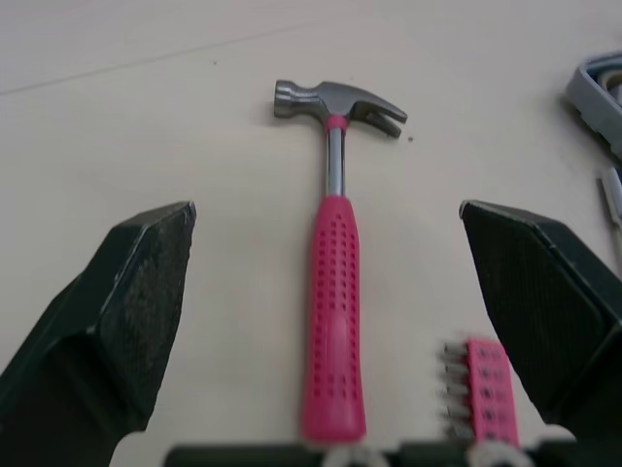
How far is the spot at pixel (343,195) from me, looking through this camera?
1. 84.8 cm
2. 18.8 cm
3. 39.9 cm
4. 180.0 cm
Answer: 2.
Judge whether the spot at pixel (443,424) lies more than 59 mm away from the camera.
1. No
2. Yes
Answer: 2.
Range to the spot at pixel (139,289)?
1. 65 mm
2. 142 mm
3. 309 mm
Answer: 1.
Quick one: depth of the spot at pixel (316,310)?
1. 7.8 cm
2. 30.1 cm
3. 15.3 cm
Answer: 3.
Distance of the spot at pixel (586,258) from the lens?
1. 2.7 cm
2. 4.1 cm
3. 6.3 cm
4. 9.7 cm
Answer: 3.
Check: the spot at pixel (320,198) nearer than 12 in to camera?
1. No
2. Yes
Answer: 2.
